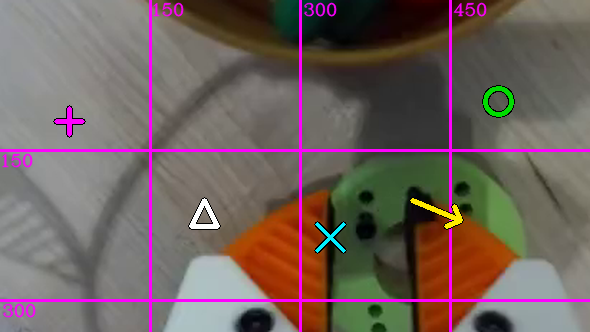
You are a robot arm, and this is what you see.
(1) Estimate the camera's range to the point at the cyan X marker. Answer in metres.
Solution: Its depth is about 0.181 metres.
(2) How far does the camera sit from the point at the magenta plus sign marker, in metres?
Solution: Somewhere near 0.236 metres.
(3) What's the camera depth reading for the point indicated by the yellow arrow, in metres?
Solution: Roughly 0.174 metres from the viewpoint.
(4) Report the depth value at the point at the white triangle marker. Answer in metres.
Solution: About 0.236 metres.
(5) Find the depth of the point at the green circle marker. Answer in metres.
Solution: That's 0.211 metres.
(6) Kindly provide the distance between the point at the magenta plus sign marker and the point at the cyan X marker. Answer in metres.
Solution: Around 0.127 metres.
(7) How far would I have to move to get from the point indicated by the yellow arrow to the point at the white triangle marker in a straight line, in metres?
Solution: Somewhere around 0.114 metres.
